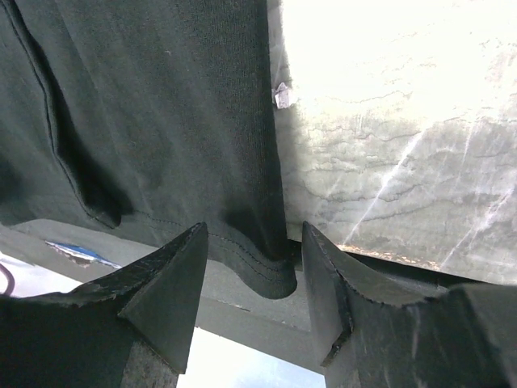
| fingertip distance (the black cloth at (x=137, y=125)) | 7 cm. |
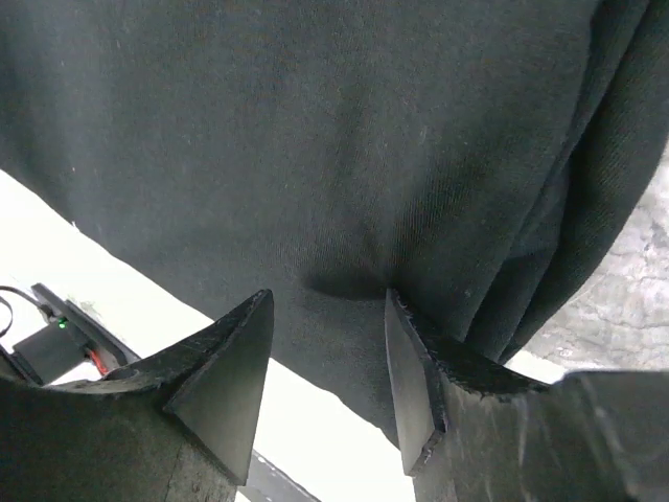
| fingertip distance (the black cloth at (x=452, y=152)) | 7 cm. |
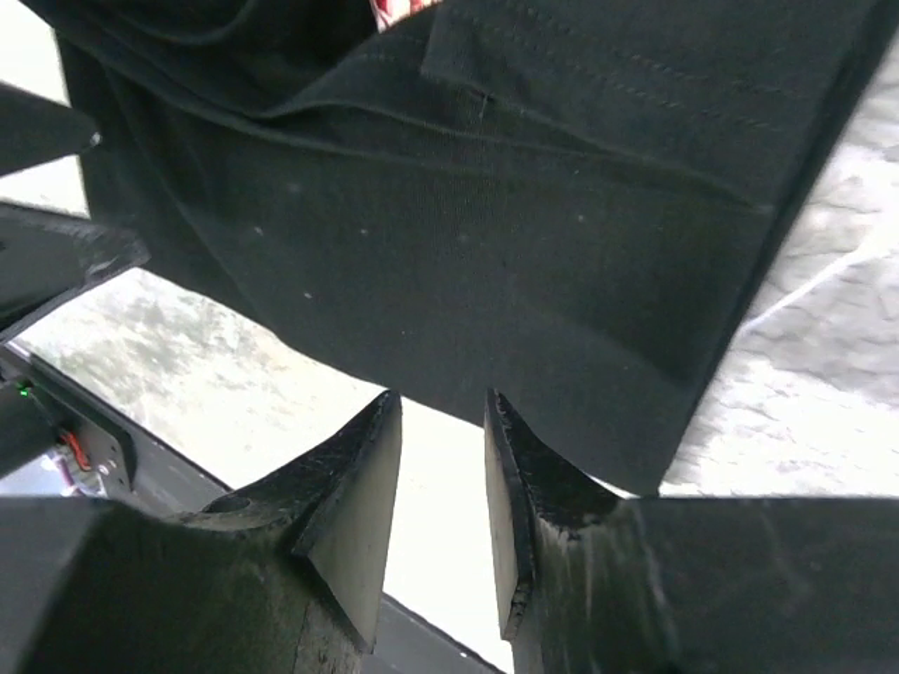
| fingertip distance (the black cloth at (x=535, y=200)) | 7 cm. |
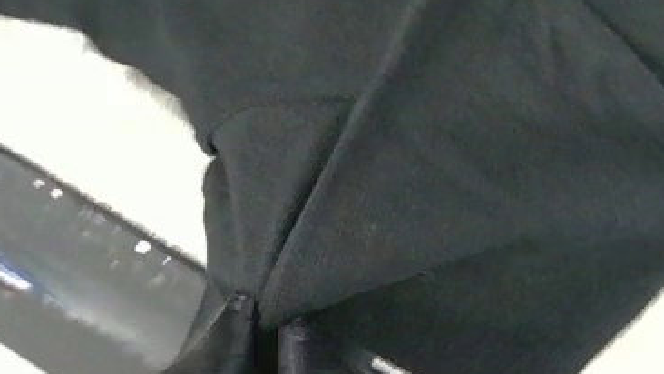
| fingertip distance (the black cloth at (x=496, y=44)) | 11 cm. |
